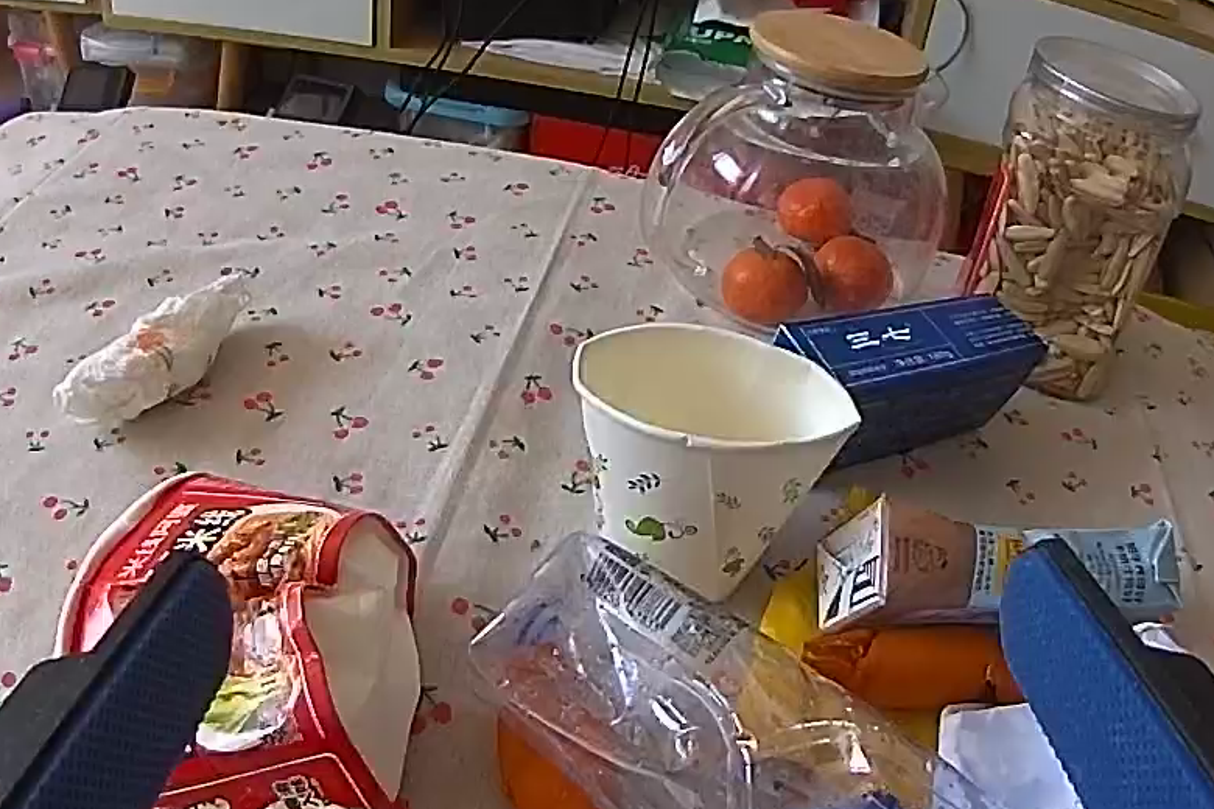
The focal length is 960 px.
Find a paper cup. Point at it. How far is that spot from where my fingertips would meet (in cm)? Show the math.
Where the fingertips would meet: pixel (615, 544), depth ≈ 13.1 cm
Paper cup: pixel (718, 405), depth ≈ 30.0 cm
Ahead = object depth - fingertip depth = 30.0 - 13.1 = 16.9 cm
Right of the fingertips ≈ 3.2 cm
Down from the fingertips ≈ 0.0 cm
Total distance = √(ahead² + right² + down²) = √(16.9² + 3.2² + 0.0²) = 17.2 cm
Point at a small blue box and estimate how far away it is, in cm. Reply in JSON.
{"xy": [926, 369], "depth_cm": 34.3}
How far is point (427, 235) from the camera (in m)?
0.466
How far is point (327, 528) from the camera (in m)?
0.241
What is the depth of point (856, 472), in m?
0.373
